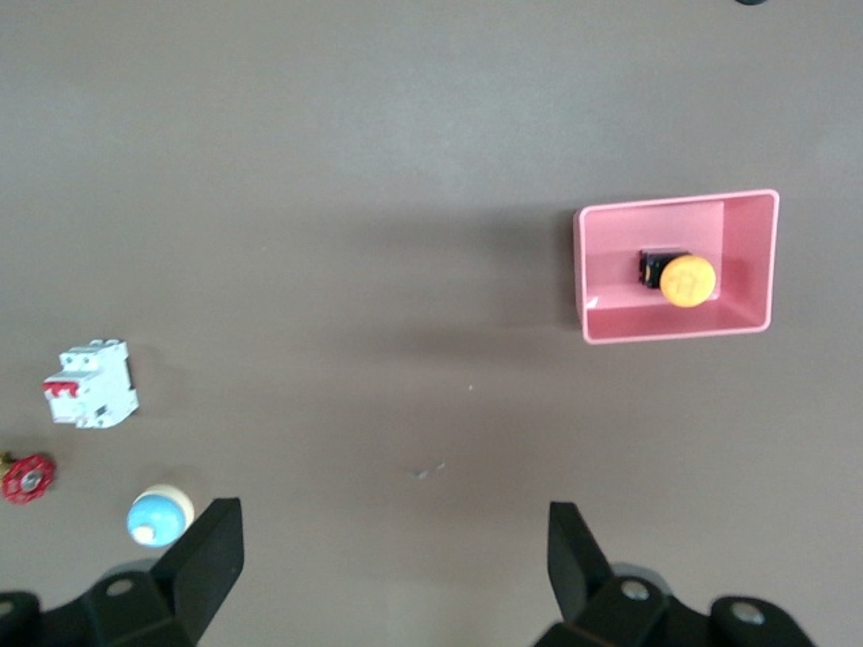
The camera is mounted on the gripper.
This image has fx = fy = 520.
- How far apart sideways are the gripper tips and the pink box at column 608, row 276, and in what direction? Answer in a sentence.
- With respect to the gripper tips, the lateral displacement of the pink box is 6.8 inches to the right.
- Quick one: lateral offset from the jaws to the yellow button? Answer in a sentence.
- The left/right displacement of the yellow button relative to the tool tip is 7.9 inches to the right.
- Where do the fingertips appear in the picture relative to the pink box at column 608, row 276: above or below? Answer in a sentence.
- The fingertips appear below the pink box at column 608, row 276 in the picture.
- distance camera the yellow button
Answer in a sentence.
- The depth of the yellow button is 15.3 inches.
